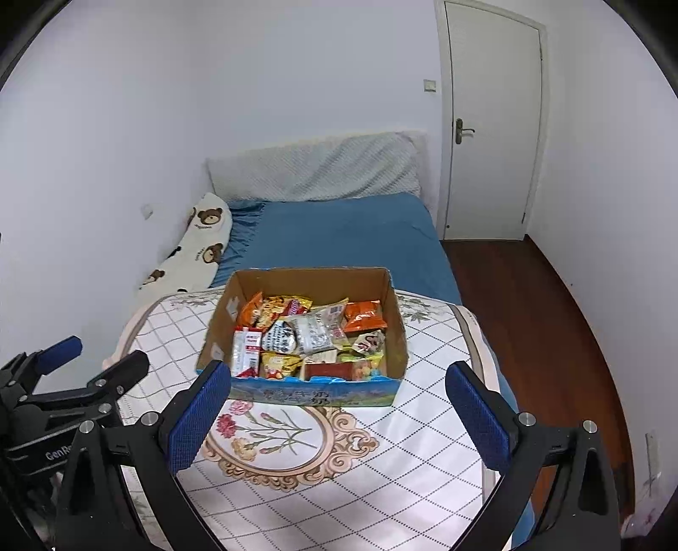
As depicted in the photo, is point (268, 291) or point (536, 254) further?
point (536, 254)

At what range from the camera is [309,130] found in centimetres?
158.0

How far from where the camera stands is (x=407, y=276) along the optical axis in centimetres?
113.5

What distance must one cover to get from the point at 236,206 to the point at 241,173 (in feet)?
0.840

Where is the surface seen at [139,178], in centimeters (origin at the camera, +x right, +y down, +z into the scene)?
(-111.6, -59.1, 101.5)

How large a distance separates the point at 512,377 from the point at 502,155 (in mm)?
1731

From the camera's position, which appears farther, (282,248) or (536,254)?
(536,254)

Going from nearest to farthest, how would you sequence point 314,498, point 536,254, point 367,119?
point 314,498
point 367,119
point 536,254

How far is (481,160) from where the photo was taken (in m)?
1.737

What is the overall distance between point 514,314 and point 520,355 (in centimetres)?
34.3

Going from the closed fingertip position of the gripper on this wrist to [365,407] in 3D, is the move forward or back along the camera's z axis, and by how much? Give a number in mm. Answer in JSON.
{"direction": "forward", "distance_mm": 326}

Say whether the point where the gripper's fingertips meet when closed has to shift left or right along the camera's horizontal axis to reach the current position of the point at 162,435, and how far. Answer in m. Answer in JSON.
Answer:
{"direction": "left", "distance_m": 0.059}

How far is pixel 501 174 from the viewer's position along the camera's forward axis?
180.8 cm

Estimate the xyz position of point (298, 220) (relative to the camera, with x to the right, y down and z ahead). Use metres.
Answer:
(-0.270, -0.407, 1.567)

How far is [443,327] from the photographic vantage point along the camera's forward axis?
22.69 inches

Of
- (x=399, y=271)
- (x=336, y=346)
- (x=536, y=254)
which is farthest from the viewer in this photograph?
(x=536, y=254)

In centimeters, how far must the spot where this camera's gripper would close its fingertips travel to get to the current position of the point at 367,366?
38.4

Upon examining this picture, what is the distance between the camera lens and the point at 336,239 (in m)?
1.378

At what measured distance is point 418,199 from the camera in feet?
5.600

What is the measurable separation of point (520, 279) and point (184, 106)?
2.908 meters

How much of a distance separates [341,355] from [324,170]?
58.55 inches

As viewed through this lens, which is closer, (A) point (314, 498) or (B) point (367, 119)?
(A) point (314, 498)

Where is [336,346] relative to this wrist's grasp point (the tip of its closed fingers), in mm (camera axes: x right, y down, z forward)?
(-14, 86, 393)

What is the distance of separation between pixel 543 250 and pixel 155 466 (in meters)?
2.703

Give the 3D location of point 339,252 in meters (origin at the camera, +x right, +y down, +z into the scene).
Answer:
(-0.015, -0.167, 1.291)

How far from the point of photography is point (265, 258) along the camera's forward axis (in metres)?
1.304

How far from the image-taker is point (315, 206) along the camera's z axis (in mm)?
1689
